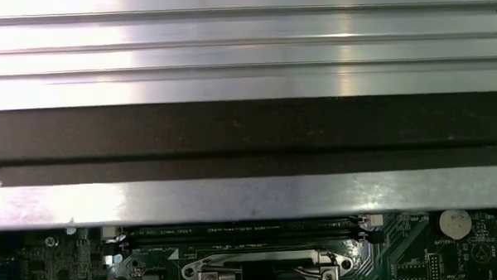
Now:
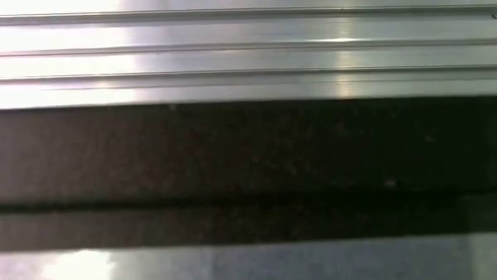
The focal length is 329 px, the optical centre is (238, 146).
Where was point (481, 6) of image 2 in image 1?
[487, 2]
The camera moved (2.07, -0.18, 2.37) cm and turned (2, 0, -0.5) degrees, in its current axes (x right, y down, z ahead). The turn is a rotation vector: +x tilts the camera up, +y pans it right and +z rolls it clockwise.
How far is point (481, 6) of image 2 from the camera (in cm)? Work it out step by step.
Same point in image 1: (487, 2)
Lens distortion: small
Without the rotation = (487, 2) rotated by (-2, 0, 0.5) degrees = (485, 18)
Parallax in y = 18 - 6 = 12 px
Pixels from centre = 18 - 146 = -128 px
Depth = (focal length × move down - pixels from centre × move ahead) / parallax = (329 × (-0.18) - (-128) × 2.37) / 12 = (-59.22 - (-303.36)) / 12 = 244.14 / 12 = 20.3 cm
